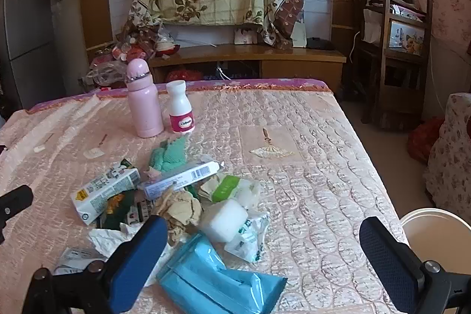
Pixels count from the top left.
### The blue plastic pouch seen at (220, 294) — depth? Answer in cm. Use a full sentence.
The camera is separated from the blue plastic pouch seen at (220, 294) by 18.3 cm.

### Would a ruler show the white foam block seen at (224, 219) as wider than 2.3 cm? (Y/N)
Y

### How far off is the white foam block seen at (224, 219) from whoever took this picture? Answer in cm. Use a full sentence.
The white foam block seen at (224, 219) appears at a camera distance of 22.7 cm.

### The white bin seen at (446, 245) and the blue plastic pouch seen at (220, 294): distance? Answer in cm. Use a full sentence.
Taking depth into account, the white bin seen at (446, 245) and the blue plastic pouch seen at (220, 294) are 50.5 cm apart.

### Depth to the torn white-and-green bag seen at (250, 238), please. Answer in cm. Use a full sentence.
The torn white-and-green bag seen at (250, 238) appears at a camera distance of 23.8 cm.

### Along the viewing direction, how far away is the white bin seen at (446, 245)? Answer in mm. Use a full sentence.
Measured from the camera, the white bin seen at (446, 245) is 367 mm away.

